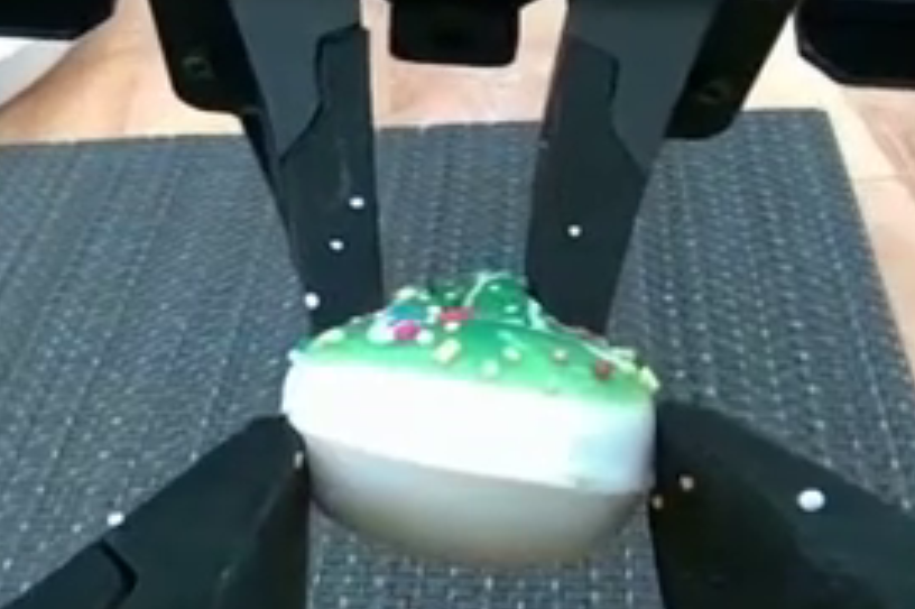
* **camera-to-donut distance:** 4 inches
